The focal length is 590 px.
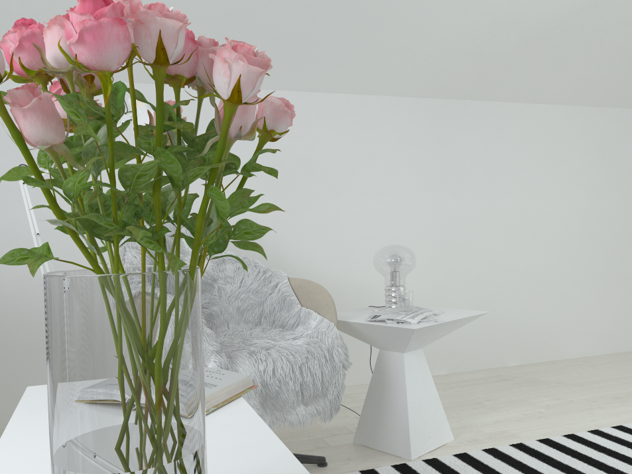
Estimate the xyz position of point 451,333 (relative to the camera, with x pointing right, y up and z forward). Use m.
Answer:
(0.80, -0.57, 3.50)

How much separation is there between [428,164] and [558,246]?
106 cm

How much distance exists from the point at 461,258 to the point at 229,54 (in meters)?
3.16

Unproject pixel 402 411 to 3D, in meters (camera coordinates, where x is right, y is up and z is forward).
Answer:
(0.33, -0.67, 2.24)

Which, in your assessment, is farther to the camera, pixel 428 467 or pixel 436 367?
pixel 436 367

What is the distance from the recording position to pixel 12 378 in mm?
2697

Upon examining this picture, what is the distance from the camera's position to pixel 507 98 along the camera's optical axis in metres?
3.61

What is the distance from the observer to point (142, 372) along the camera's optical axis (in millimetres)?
566

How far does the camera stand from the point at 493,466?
2.10 m

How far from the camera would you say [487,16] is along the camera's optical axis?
3007 mm

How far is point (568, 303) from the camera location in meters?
3.79

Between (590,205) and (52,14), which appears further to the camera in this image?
(590,205)

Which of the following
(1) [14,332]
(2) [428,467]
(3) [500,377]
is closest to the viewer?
(2) [428,467]

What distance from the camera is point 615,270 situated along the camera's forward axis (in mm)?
3925

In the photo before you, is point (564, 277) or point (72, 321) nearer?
point (72, 321)

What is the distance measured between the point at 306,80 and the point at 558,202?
1827 mm

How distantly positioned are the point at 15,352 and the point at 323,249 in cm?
160

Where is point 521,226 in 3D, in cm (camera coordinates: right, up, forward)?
(128, 7, 367)

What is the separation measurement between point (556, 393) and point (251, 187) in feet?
6.21

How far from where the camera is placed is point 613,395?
116 inches

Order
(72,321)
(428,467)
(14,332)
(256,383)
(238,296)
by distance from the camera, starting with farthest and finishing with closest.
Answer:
1. (14,332)
2. (238,296)
3. (428,467)
4. (256,383)
5. (72,321)

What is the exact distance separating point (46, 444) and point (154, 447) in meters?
0.52

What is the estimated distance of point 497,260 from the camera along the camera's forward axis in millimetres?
3609
